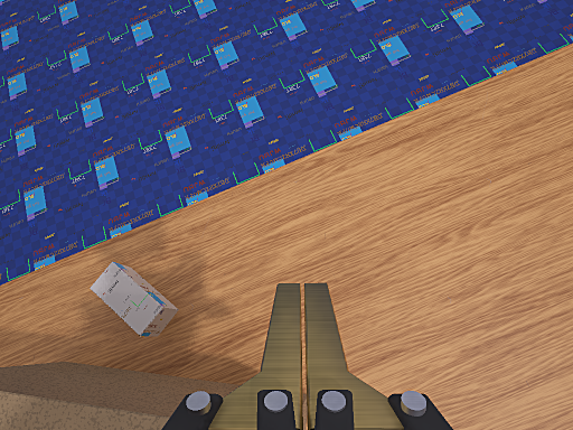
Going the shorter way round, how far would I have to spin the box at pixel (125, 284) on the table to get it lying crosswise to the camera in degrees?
37°
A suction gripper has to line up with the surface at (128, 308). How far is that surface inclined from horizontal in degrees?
0°
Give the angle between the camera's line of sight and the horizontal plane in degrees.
70°
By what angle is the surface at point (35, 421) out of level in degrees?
0°
